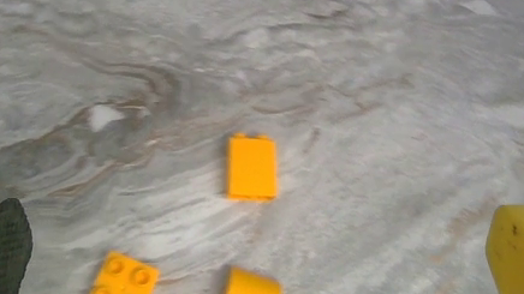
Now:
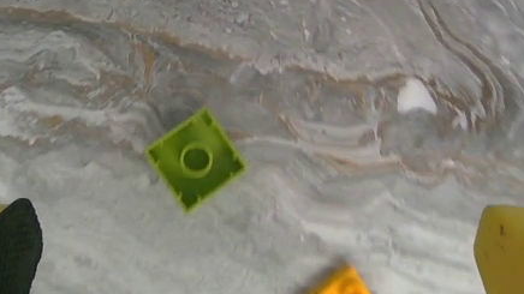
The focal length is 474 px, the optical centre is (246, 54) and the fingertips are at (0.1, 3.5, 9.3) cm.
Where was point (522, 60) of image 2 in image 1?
[166, 52]
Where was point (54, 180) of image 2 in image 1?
out of view
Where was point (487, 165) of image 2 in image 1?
[178, 128]
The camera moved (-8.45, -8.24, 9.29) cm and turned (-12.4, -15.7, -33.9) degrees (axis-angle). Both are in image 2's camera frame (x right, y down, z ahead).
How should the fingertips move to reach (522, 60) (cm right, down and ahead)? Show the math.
In image 1: (166, 52)
Lens distortion: small
With the camera's turn undone = (166, 52) rotated by (12.4, 15.7, 33.9) degrees = (335, -54)
Shift in x = 335 - 522 = -187 px
Pixels from centre = 335 - 246 = 89 px
Depth = (focal length * move right - pixels from centre * move ahead) / shift = (474 * (-8.45) - 89 * 9.29) / (-187) = (-4005.3 - 826.81) / (-187) = -4832.11 / (-187) = 25.8 cm
Right of the camera: about 15.2 cm
Down from the camera: about 0.3 cm
Offset = (right, down, depth) - fingertips = (15.2, 0.3, 25.8) - (0.1, 3.5, 9.3) = (15.1, -3.2, 16.5) cm
If I closed now, would that point be between the fingertips? no
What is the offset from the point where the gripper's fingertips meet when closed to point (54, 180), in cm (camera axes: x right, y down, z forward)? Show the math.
In image 1: out of view, so can't triangulate
Depth by eye: about 20.4 cm
Right of the camera = (x - centre x) * depth / focal length = (54 - 246) * 20.4 / 474 = -8.3 cm
Down from the camera = (y - centre y) * depth / focal length = (180 - 54) * 20.4 / 474 = 5.4 cm
Offset = (right, down, depth) - fingertips = (-8.3, 5.4, 20.4) - (0.1, 3.5, 9.3) = (-8.4, 1.9, 11.1) cm
If I closed now, would that point be between the fingertips? no
